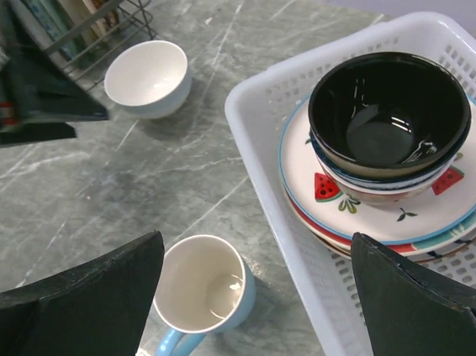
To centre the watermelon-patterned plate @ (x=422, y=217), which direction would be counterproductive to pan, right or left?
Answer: Left
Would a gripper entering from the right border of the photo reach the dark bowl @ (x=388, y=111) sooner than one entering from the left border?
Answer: Yes
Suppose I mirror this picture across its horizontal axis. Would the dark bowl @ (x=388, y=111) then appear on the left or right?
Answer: Right
